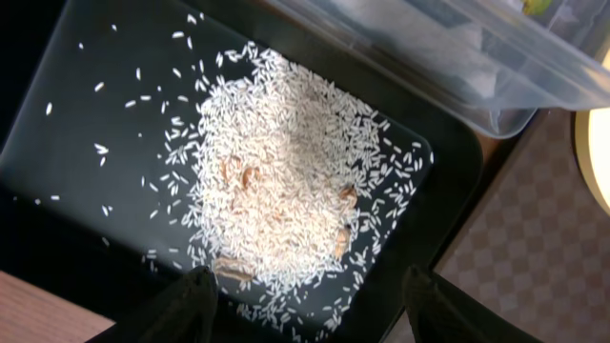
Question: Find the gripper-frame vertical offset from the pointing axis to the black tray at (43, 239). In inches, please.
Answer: down 2

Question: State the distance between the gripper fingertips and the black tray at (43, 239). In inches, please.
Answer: 7

